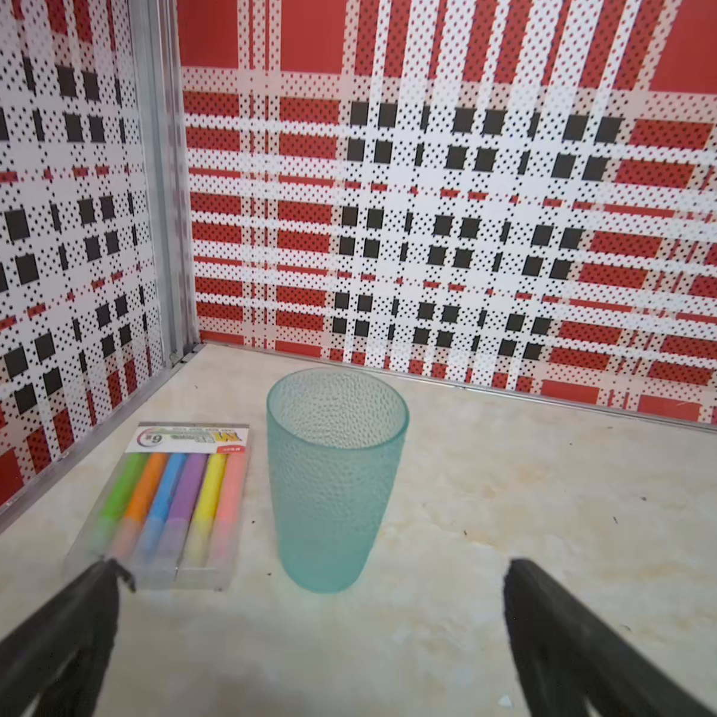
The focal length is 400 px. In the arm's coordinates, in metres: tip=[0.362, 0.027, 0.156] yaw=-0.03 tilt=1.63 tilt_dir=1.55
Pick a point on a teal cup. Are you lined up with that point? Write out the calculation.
Teal cup: at (353, 449)
Going straight down, the gripper lands: below the picture
Error right in the picture ≈ 0.021 m
Error up in the picture ≈ 0.091 m
Picture right, in the arm's axes = (cos(yaw), sin(yaw)) = (cos(-0.03), sin(-0.03)) = (1.000, -0.030)
Picture up, in the arm's axes = (-sin(yaw), cos(yaw)) = (0.030, 1.000)
Move = error right * picture right + error up * picture up = 0.021 * (1.000, -0.030) + 0.091 * (0.030, 1.000) = (0.024, 0.090) m
New position = tip + move = (0.362, 0.027) + (0.024, 0.090) = (0.386, 0.117) m
Distance to move = sqrt(0.024^2 + 0.090^2) = 0.093 m
Lined up (within 0.02 m)? 0.093 >= 0.02, so no
